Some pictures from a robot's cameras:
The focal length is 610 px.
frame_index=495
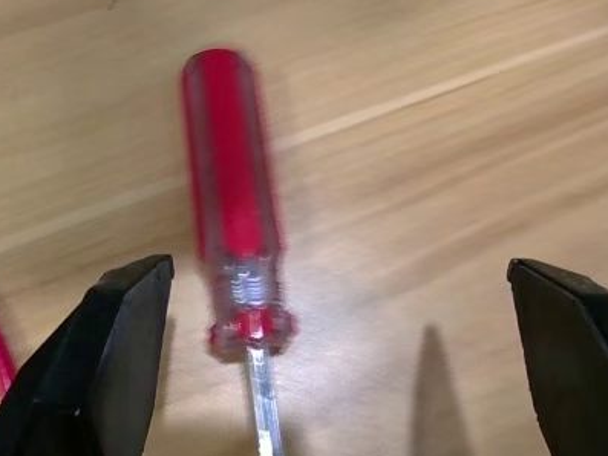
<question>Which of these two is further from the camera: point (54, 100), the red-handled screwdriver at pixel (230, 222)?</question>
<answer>point (54, 100)</answer>
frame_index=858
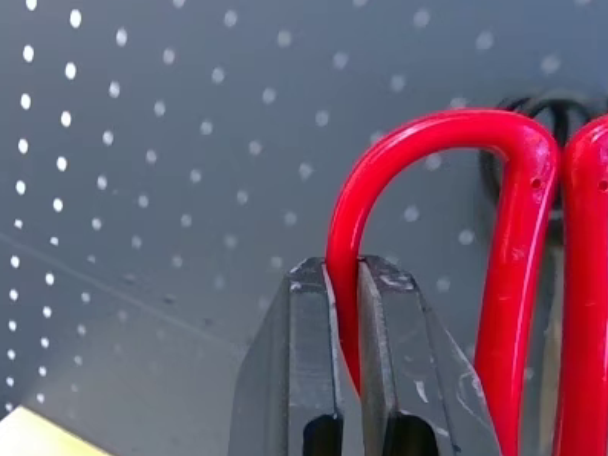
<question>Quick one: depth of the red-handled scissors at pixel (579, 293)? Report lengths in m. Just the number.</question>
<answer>0.102</answer>
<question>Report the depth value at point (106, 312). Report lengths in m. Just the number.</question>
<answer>0.329</answer>
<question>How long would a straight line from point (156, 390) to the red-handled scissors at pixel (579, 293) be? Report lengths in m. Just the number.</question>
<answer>0.282</answer>
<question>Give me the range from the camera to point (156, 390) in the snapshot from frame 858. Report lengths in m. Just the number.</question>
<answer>0.339</answer>
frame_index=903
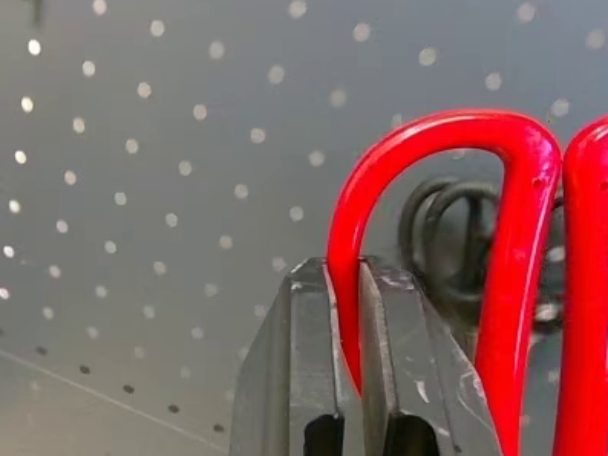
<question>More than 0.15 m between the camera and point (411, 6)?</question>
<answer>yes</answer>
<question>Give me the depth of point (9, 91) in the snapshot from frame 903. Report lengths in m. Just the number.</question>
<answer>0.248</answer>
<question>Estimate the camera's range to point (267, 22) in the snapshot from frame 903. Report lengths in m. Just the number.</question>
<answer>0.216</answer>
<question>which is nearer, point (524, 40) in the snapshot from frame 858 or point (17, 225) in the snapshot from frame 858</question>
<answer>point (524, 40) in the snapshot from frame 858</answer>
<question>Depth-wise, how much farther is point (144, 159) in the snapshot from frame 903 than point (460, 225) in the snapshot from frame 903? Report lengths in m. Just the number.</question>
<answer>0.048</answer>
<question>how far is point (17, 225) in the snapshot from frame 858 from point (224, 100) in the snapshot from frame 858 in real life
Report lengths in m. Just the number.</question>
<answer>0.151</answer>
